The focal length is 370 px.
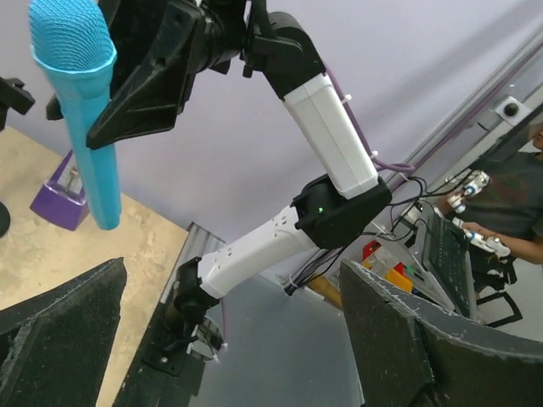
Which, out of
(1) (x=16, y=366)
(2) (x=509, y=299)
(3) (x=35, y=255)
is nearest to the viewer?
(1) (x=16, y=366)

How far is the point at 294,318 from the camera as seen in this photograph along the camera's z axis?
35.52 inches

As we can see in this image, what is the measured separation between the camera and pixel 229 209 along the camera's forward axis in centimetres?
89.6

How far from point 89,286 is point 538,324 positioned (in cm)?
259.2

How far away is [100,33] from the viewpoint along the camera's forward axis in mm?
213

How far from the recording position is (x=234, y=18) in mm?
327

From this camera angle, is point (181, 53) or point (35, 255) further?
point (35, 255)

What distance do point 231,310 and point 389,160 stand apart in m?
0.47

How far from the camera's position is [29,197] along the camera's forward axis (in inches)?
26.99

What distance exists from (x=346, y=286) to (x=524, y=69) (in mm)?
719

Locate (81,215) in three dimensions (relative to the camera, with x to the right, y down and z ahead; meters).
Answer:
(-0.370, 0.024, 0.684)

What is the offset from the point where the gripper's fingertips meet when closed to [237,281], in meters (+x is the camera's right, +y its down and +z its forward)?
(-0.038, 0.098, 0.431)

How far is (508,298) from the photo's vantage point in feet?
6.08

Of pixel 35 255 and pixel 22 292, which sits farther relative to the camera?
pixel 35 255

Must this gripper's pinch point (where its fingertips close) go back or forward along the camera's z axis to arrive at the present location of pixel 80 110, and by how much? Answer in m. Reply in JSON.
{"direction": "forward", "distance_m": 0.094}

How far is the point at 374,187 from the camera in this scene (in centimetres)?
47.3

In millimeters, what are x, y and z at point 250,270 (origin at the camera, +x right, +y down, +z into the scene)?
(-33, 104, 566)

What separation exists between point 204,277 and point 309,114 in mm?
313

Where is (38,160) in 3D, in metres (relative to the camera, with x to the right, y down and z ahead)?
(-0.511, -0.094, 0.767)

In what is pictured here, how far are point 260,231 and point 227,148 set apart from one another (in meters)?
0.32

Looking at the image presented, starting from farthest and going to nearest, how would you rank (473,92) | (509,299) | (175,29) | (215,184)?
(509,299) > (215,184) > (473,92) > (175,29)

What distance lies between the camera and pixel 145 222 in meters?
0.83

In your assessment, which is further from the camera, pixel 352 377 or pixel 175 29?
pixel 352 377

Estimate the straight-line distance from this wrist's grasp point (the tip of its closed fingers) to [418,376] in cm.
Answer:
8.3

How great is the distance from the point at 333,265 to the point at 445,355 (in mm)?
892

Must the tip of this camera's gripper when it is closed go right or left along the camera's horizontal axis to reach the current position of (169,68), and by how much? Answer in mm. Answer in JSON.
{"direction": "left", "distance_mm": 59}

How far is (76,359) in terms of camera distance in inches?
3.99
